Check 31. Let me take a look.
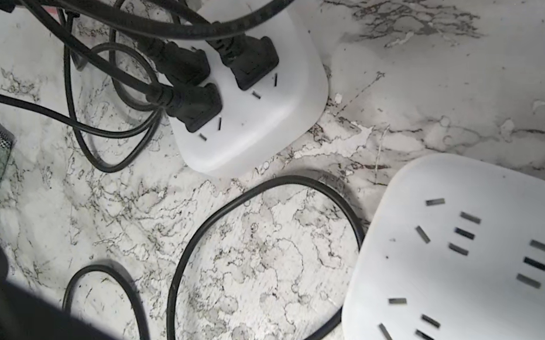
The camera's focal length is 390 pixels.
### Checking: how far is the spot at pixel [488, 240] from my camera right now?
around 15.0 cm

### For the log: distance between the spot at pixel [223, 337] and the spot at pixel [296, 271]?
around 6.4 cm

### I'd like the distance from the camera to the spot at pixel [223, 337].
around 24.4 cm

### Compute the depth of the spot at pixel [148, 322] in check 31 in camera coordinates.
around 27.9 cm

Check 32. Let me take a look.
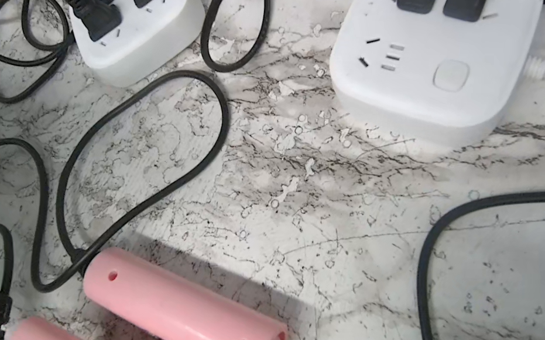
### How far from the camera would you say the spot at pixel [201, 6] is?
around 30.7 cm

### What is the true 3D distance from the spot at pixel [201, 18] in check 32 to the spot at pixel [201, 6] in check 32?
around 0.9 cm

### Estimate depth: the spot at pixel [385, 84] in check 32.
around 21.3 cm

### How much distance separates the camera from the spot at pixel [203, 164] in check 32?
around 26.8 cm

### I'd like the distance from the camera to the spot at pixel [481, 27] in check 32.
around 20.4 cm

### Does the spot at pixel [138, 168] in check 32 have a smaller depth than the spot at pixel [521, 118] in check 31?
no

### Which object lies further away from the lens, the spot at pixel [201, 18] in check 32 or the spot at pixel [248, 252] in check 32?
the spot at pixel [201, 18] in check 32

